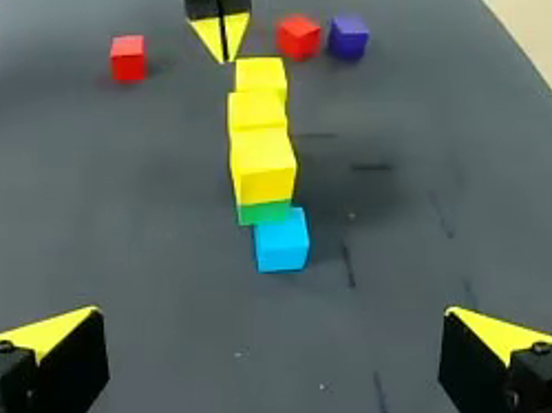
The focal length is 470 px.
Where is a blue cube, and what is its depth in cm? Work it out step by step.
Pixel: (283, 244)
Opposite edges: (254, 242), (307, 238)
Apparent size = sqrt((307 - 254)^2 + (242 - 238)^2) = 53 px
Physical size ≈ 3.2 cm
Distance from the camera = focal length * physical size / apparent size = 470 * 3.2 / 53 = 28.4 cm
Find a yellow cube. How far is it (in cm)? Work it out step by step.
Pixel: (263, 157)
Opposite edges: (259, 131), (268, 201)
Apparent size = sqrt((268 - 259)^2 + (201 - 131)^2) = 71 px
Physical size ≈ 3.9 cm
Distance from the camera = focal length * physical size / apparent size = 470 * 3.9 / 71 = 25.8 cm
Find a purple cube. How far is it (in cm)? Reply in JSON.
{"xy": [347, 29], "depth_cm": 45.2}
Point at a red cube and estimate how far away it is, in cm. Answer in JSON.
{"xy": [299, 34], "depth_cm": 44.0}
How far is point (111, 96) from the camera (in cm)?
39.4
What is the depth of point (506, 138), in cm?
41.6
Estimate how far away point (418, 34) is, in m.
0.52
